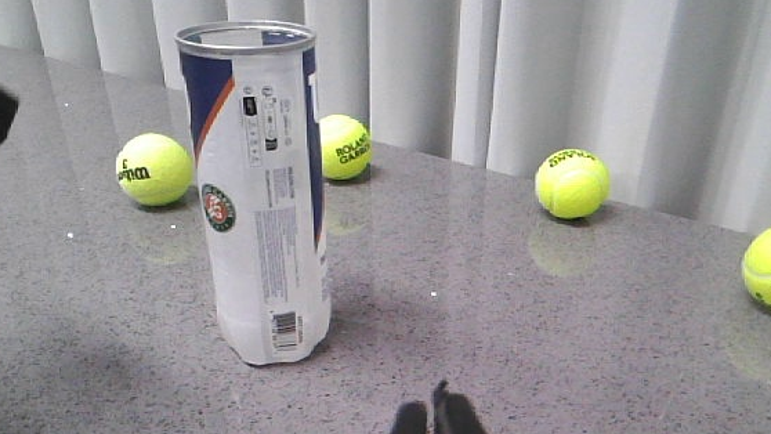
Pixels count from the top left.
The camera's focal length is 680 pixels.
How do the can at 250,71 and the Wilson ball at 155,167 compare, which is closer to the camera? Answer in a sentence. Between the Wilson ball at 155,167 and the can at 250,71, the nearer to the camera turns out to be the can.
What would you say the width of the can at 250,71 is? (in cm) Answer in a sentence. Measured across, the can at 250,71 comes to 7.1cm.
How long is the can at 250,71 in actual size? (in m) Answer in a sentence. End to end, the can at 250,71 spans about 0.212m.
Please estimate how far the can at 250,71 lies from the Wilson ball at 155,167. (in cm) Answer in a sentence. Taking depth into account, the can at 250,71 and the Wilson ball at 155,167 are 31.7cm apart.
